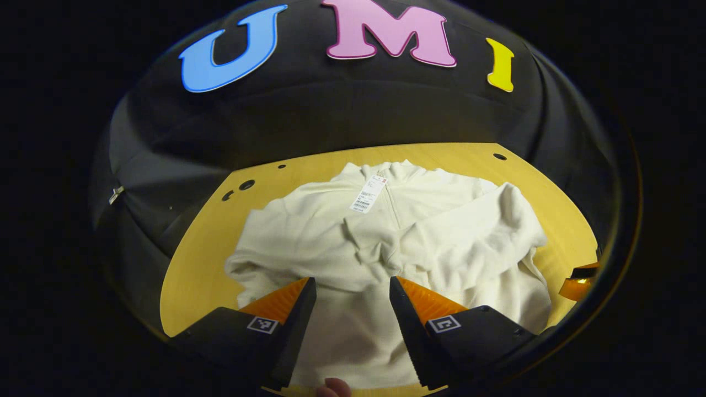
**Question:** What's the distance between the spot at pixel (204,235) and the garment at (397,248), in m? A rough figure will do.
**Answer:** Roughly 0.42 m.

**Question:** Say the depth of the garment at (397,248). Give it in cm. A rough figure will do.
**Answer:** Roughly 19 cm.

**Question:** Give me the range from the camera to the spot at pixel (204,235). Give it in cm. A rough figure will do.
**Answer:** Roughly 31 cm.

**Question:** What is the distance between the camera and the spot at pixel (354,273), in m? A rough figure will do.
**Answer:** Roughly 0.20 m.

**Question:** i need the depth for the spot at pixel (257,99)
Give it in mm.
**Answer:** Roughly 338 mm.

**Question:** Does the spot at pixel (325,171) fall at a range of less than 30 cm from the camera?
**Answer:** No.

